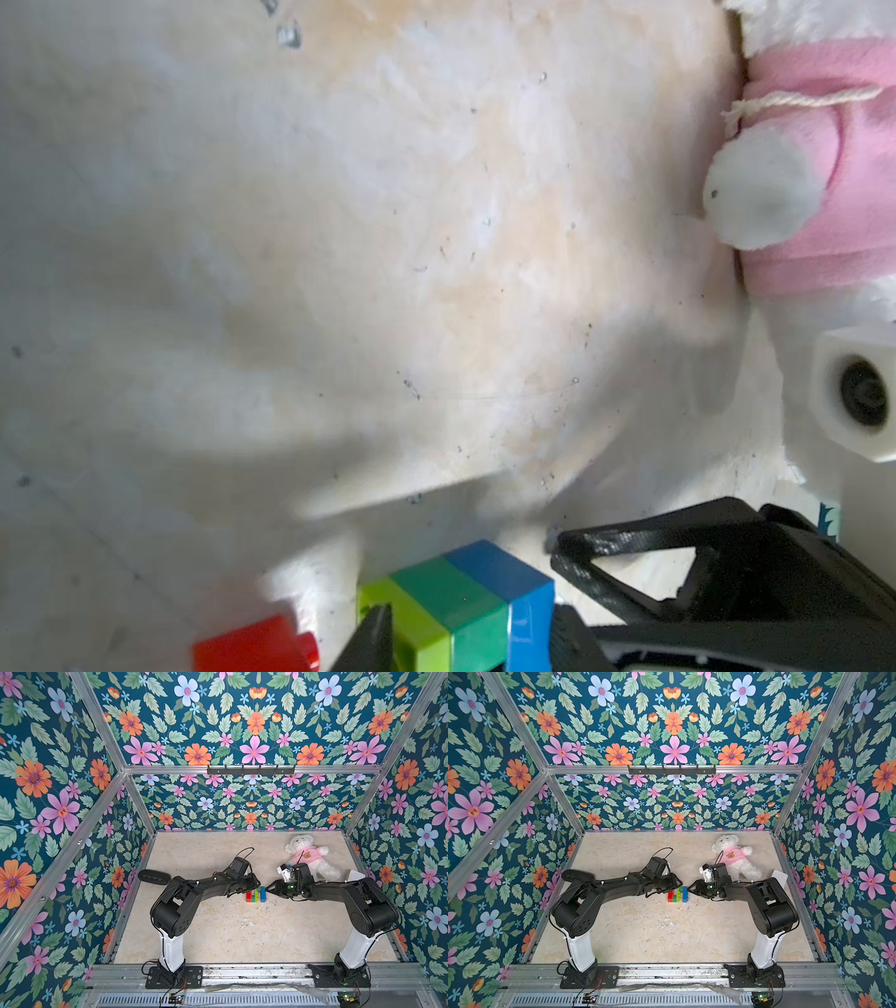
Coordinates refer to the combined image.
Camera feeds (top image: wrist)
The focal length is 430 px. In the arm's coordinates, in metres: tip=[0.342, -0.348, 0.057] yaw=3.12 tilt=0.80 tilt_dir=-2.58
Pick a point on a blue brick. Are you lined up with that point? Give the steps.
Blue brick: pixel (526, 655)
Going straight down, the gripper lands at: (391, 563)
Error right in the image: about 0.025 m
Error up in the image: about -0.022 m
Image right, in the arm's axes = (cos(yaw), sin(yaw)) = (cos(3.12), sin(3.12)) = (-1.000, 0.022)
Image up, in the arm's axes = (-sin(yaw), cos(yaw)) = (-0.022, -1.000)
Move = error right * image right + error up * image up = 0.025 * (-1.000, 0.022) + (-0.022) * (-0.022, -1.000) = (-0.025, 0.023) m
New position = tip + move = (0.342, -0.348) + (-0.025, 0.023) = (0.317, -0.325) m
Distance to move = sqrt((-0.025)^2 + 0.023^2) = 0.034 m
Lined up (within 0.02 m)? 0.034 >= 0.02, so no
